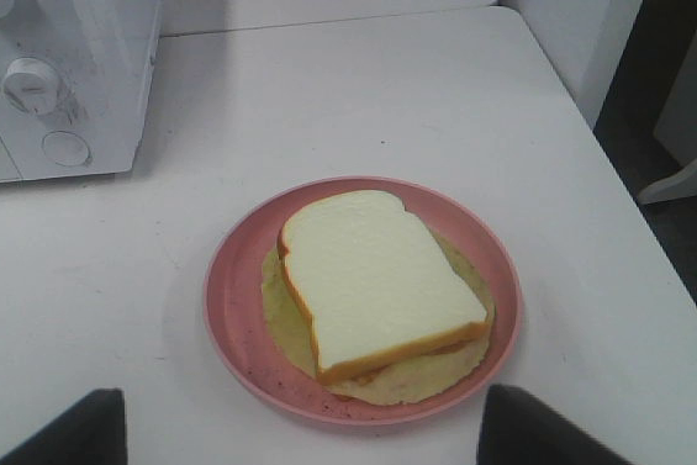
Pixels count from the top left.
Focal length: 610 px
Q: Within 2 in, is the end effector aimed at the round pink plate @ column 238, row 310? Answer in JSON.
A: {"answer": false}
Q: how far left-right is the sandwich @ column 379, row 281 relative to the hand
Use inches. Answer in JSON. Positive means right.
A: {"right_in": 2.1}
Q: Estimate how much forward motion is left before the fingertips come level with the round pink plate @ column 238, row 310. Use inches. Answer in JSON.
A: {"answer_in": 11.5}
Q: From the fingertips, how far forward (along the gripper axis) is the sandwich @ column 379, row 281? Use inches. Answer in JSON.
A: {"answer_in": 9.9}
